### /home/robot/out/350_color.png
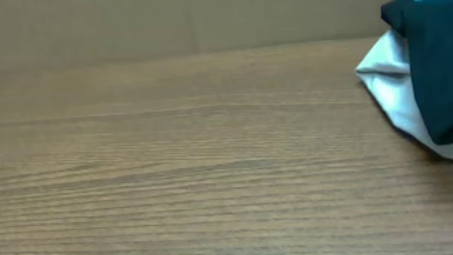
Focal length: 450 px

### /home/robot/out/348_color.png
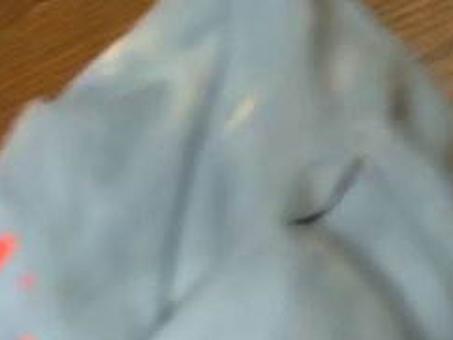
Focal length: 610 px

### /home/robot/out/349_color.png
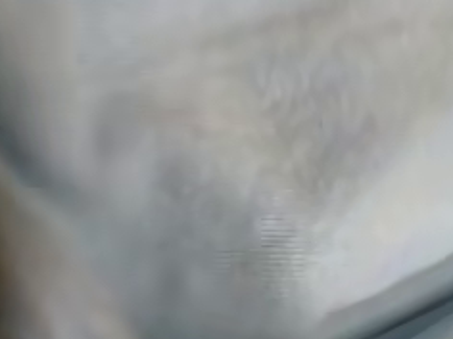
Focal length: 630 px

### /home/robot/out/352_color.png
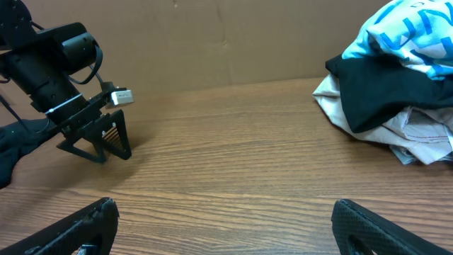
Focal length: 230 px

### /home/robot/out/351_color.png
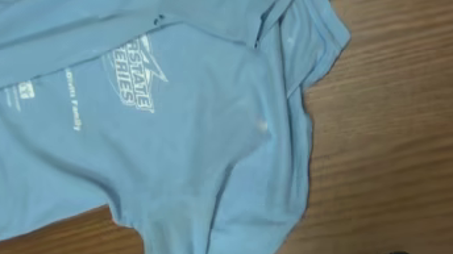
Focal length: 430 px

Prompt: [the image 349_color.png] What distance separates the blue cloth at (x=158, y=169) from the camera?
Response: 11 centimetres.

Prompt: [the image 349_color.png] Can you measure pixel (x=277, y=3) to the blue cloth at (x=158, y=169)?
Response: 4 centimetres.

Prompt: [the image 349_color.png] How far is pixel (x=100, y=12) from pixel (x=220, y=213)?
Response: 4 centimetres.

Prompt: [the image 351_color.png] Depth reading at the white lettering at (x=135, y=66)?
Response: 42 centimetres.

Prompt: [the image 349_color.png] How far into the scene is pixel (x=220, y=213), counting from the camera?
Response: 11 centimetres.

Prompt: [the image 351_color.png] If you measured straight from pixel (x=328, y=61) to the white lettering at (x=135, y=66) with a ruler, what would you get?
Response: 19 centimetres.

